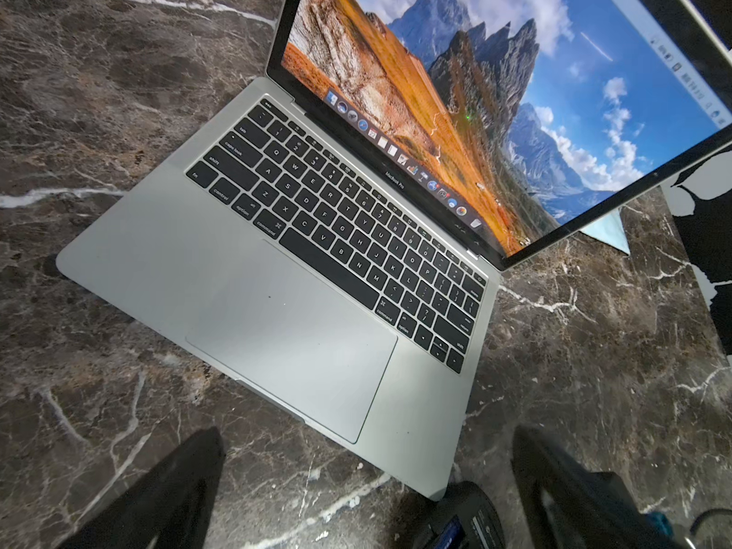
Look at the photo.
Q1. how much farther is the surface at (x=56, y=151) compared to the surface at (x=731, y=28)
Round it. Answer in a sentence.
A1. Seen from the camera, the surface at (x=56, y=151) lies further off than the surface at (x=731, y=28) by about 4 centimetres.

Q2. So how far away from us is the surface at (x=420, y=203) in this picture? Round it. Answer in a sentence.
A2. The estimated depth of the surface at (x=420, y=203) from the camera is 31 centimetres.

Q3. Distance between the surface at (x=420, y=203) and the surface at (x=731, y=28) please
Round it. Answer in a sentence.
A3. The direct distance between the surface at (x=420, y=203) and the surface at (x=731, y=28) works out to 22 centimetres.

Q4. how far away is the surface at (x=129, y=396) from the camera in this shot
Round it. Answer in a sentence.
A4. The depth of the surface at (x=129, y=396) is 18 centimetres.

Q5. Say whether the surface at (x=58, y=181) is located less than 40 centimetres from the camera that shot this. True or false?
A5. True.

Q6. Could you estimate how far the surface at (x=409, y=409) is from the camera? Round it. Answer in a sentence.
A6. The distance between the lens and the surface at (x=409, y=409) is 26 centimetres.

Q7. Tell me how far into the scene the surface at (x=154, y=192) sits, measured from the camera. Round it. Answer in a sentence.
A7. Seen from the camera, the surface at (x=154, y=192) lies at a depth of 22 centimetres.

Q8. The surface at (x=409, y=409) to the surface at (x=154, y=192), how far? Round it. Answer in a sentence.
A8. The surface at (x=409, y=409) and the surface at (x=154, y=192) sit about 25 centimetres from each other.

